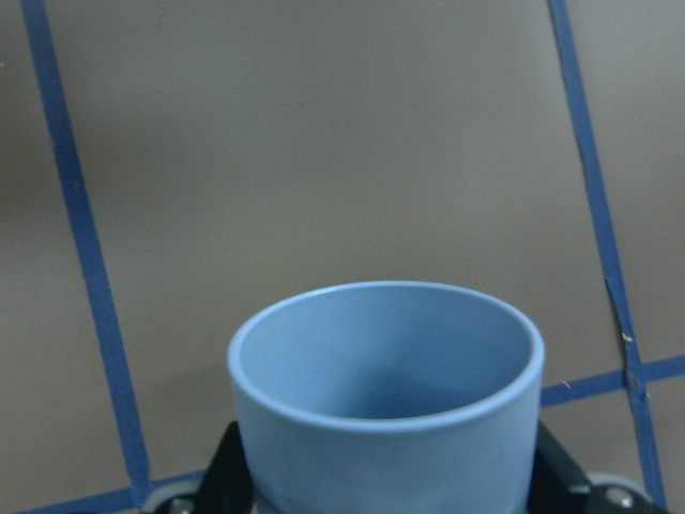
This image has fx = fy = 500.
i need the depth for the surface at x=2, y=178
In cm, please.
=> roughly 21.5 cm
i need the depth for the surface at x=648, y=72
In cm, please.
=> roughly 24.8 cm
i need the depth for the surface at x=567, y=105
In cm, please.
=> roughly 24.3 cm
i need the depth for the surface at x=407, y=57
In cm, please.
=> roughly 23.5 cm
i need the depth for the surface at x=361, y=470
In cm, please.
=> roughly 13.0 cm
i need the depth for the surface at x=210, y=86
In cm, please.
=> roughly 22.5 cm
